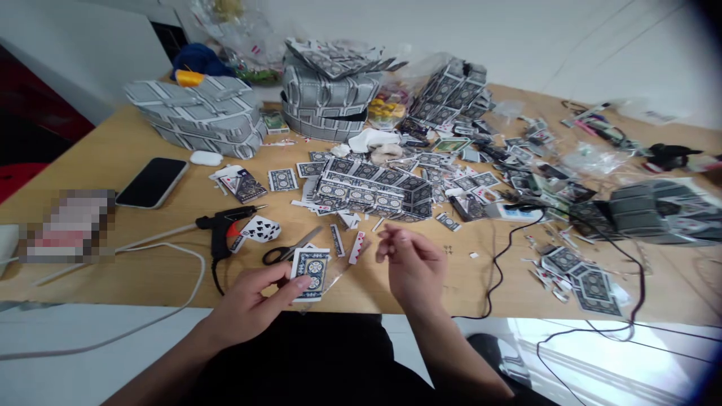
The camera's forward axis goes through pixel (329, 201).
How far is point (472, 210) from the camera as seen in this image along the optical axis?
44.2cm

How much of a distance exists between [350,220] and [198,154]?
1.303 ft

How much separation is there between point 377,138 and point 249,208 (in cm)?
40.3

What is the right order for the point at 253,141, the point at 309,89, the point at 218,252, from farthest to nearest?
the point at 253,141 > the point at 309,89 > the point at 218,252

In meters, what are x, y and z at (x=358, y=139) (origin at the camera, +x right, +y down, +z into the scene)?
(0.078, -0.226, 0.481)

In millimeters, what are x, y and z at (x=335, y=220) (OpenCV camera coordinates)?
(13, 53, 382)

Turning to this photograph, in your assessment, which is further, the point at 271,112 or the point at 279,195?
the point at 271,112

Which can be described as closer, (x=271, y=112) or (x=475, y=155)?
(x=271, y=112)

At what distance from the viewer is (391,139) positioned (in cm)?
48.5

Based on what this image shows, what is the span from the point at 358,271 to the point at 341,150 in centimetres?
36.9

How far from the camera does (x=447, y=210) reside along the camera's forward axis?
1.479 feet

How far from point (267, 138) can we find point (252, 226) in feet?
1.014

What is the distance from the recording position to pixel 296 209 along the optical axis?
0.384 meters

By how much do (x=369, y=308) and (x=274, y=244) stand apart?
0.227 metres

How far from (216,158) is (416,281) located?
1.580 feet

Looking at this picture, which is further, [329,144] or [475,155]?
[475,155]

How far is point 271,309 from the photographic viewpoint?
0.188 meters

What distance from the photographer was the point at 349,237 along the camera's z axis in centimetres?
37.0

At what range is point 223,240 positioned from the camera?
31.8 cm

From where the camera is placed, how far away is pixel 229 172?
39.2 cm

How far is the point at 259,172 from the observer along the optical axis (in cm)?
41.0

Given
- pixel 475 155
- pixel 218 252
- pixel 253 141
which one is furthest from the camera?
pixel 475 155

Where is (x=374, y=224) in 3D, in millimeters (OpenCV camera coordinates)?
(99, 65, 394)
